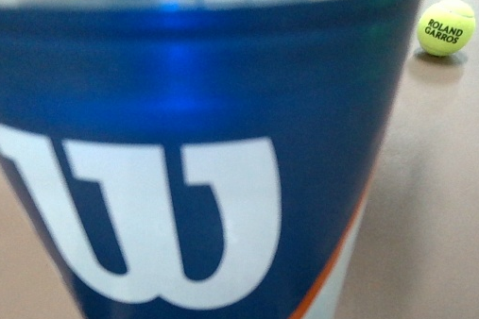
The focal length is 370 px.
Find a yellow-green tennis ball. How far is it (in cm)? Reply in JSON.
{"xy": [446, 25], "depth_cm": 44.6}
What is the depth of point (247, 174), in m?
0.07
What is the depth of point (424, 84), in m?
0.45
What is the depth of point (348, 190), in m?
0.09
